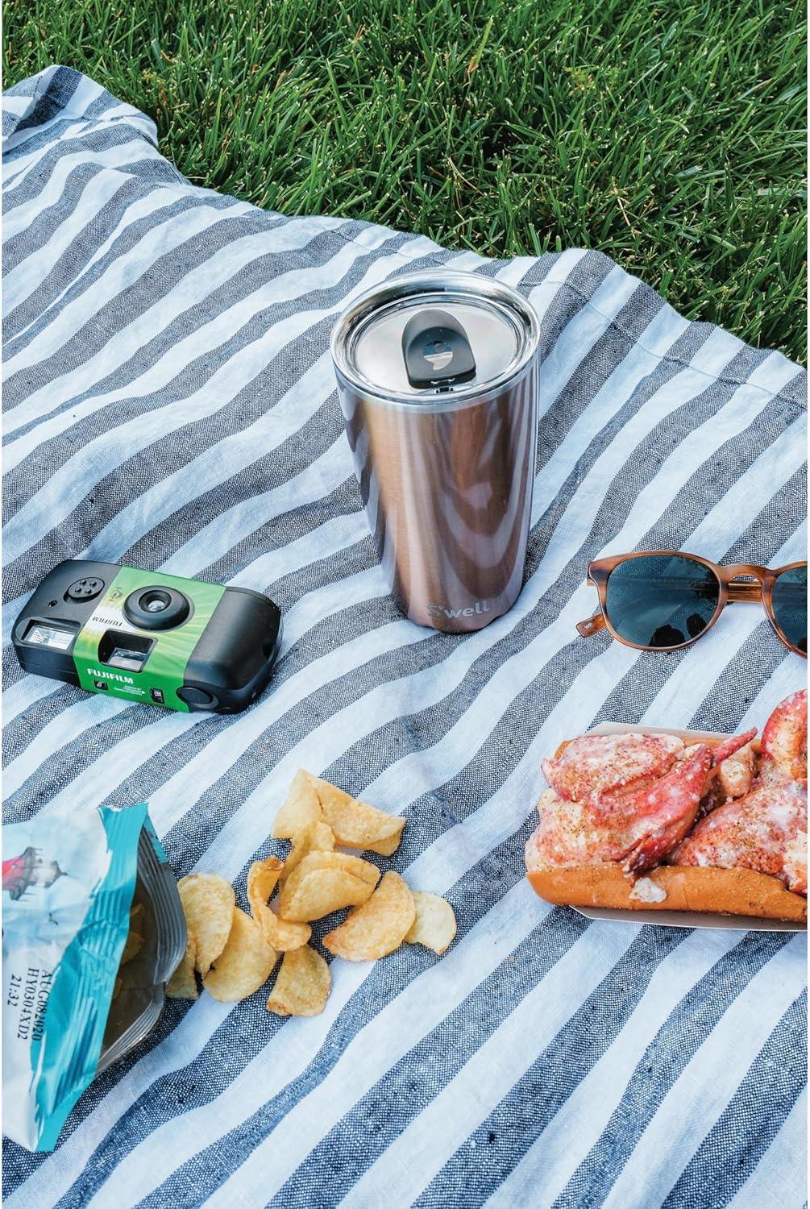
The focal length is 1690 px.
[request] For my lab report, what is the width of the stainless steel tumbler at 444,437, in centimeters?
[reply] around 7.7cm
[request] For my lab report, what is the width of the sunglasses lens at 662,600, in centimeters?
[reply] around 5.0cm
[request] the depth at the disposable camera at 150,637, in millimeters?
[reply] around 715mm
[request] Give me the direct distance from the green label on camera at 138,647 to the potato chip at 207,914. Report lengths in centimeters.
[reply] around 13.4cm
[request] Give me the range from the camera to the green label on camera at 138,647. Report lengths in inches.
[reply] around 28.3in
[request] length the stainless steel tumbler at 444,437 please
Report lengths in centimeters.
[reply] around 14.7cm
